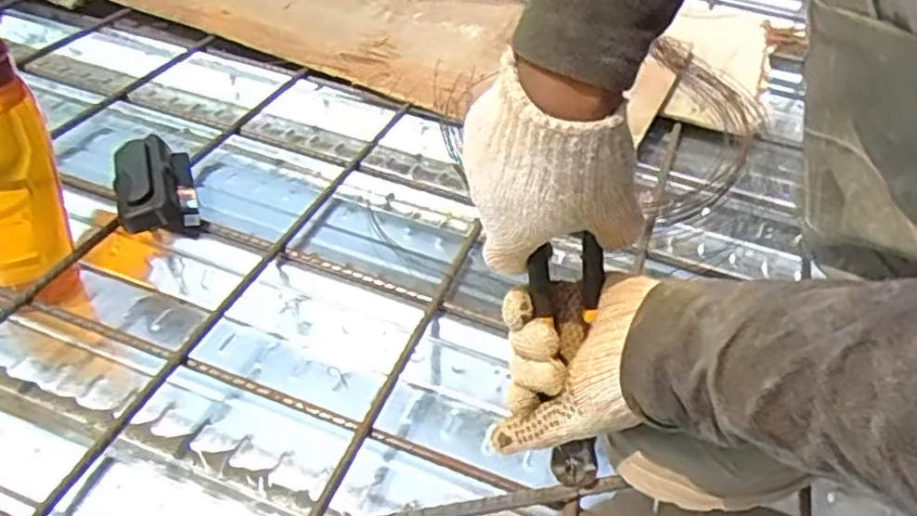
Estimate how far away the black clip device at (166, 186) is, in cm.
65.7
